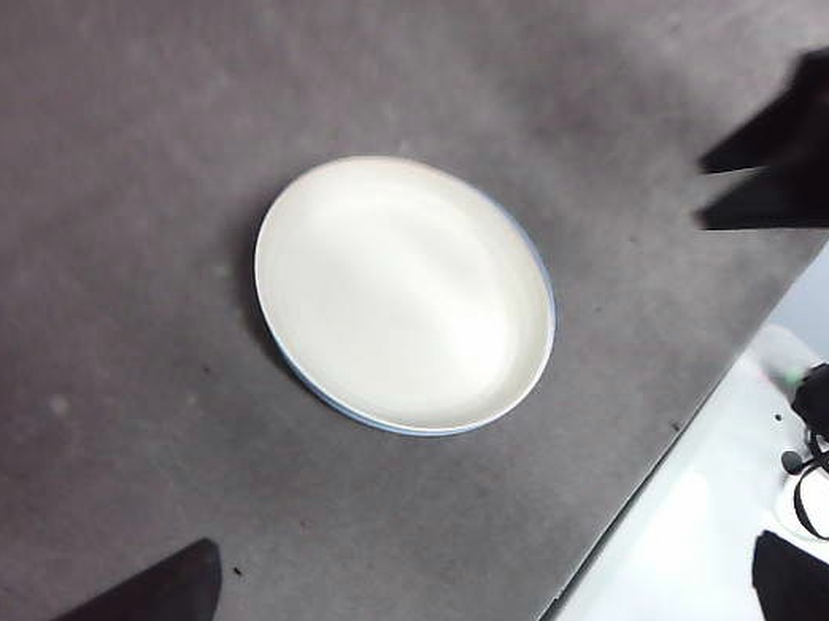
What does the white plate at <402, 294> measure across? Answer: 20.6 centimeters.
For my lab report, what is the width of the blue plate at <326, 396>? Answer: 20.7 centimeters.
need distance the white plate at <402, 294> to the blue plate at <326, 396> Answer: 9.9 centimeters.
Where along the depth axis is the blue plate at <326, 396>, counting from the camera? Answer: 44.2 centimeters.
